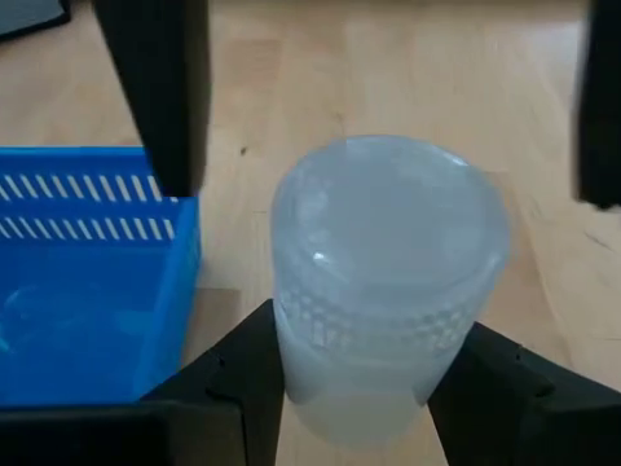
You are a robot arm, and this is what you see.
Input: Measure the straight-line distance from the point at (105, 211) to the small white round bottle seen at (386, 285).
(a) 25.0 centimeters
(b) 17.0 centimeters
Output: b
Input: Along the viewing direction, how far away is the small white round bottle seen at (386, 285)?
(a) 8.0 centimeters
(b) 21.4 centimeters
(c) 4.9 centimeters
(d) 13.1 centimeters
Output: c
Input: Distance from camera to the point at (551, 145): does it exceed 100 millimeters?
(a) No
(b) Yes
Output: b
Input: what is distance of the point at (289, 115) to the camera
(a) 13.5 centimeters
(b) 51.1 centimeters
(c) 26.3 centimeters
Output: c
